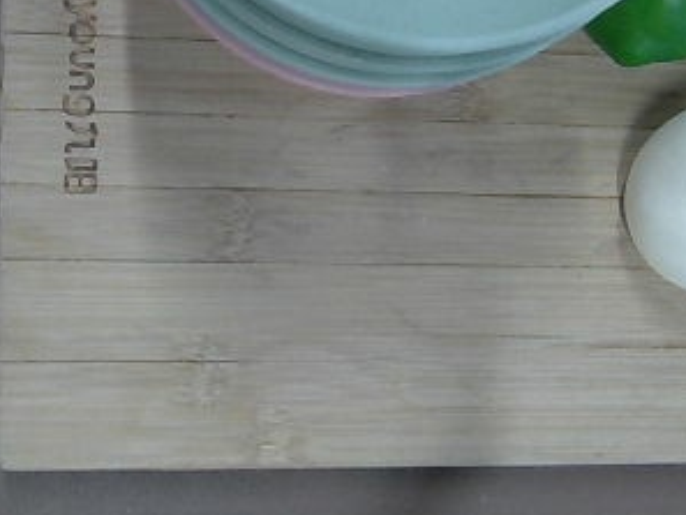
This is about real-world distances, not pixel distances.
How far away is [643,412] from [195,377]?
0.144 meters

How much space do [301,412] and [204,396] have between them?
3.1 cm

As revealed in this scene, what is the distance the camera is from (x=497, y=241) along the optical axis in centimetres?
33.9

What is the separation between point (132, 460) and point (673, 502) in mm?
181

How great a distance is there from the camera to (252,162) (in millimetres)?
324

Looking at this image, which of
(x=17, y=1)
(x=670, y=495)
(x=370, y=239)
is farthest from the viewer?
(x=670, y=495)

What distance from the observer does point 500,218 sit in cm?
33.9

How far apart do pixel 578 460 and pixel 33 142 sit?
198mm

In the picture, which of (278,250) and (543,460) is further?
(543,460)

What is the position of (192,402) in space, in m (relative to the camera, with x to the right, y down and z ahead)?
(-0.046, 0.045, 0.325)

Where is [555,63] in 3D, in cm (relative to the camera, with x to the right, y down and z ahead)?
(6.6, -6.1, 33.9)

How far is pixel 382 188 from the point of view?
0.331 m

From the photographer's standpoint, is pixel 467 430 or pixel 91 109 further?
pixel 467 430

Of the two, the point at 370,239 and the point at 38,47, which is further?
the point at 370,239

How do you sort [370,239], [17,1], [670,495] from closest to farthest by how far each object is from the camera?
[17,1]
[370,239]
[670,495]

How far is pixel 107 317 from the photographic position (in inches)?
12.55

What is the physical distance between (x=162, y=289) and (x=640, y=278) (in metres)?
0.152

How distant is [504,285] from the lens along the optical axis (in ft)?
1.119

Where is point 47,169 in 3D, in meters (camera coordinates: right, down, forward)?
(-0.088, -0.026, 0.312)

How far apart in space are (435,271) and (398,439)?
5.4cm

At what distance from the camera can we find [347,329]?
13.10 inches

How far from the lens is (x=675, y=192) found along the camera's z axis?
0.323 metres

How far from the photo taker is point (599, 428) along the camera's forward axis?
0.350 metres
